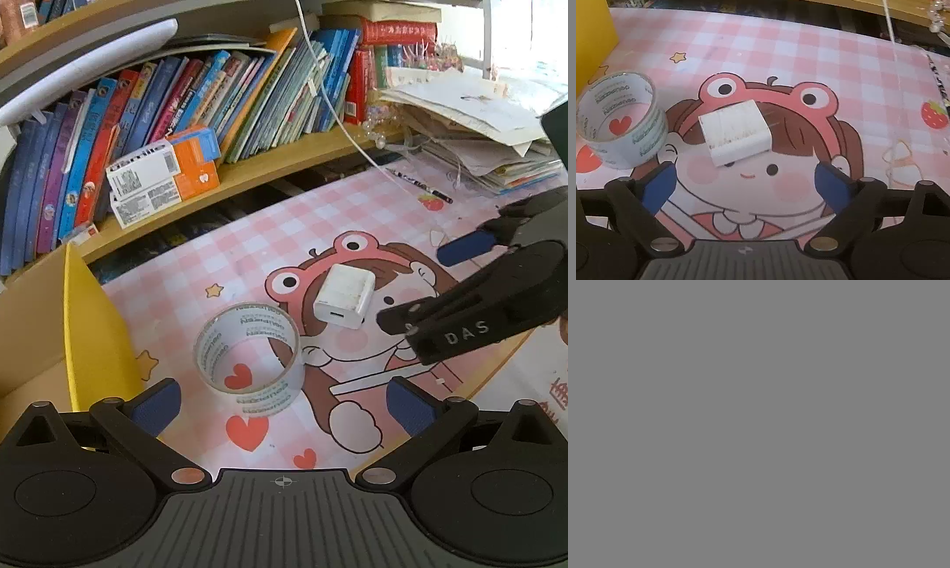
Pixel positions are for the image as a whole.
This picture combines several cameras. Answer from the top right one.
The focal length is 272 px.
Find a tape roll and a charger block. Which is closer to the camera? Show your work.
Tape roll: pixel (622, 119), depth ≈ 25.8 cm
Charger block: pixel (735, 132), depth ≈ 21.2 cm
Comparison: 21.2 < 25.8
Closer to the camera: charger block
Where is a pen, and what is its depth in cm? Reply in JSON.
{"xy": [942, 92], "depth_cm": 26.2}
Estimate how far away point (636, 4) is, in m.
0.47
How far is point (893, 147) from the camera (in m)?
0.23
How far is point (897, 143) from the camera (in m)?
0.23
